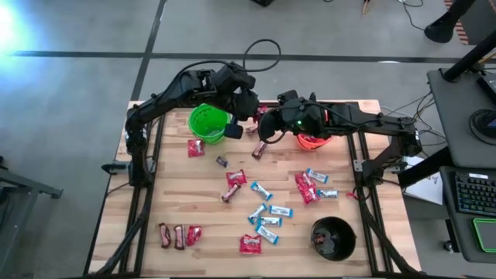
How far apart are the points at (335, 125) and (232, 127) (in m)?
0.279
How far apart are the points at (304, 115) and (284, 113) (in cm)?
11.4
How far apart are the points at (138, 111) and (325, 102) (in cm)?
47.1
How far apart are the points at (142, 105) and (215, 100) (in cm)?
18.8
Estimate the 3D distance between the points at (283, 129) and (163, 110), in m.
0.318
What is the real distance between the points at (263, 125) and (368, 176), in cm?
50.2
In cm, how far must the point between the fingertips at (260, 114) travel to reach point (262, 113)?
1.7
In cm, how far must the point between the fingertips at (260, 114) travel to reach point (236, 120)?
8.0
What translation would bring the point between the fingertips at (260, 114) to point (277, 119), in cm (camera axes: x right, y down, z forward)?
4.2, 2.3, -7.7
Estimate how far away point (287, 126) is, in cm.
65.8
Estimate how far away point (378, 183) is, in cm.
92.3
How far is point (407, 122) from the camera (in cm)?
61.2
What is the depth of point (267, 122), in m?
0.618
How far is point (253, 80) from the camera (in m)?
0.710
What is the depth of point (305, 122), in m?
0.558
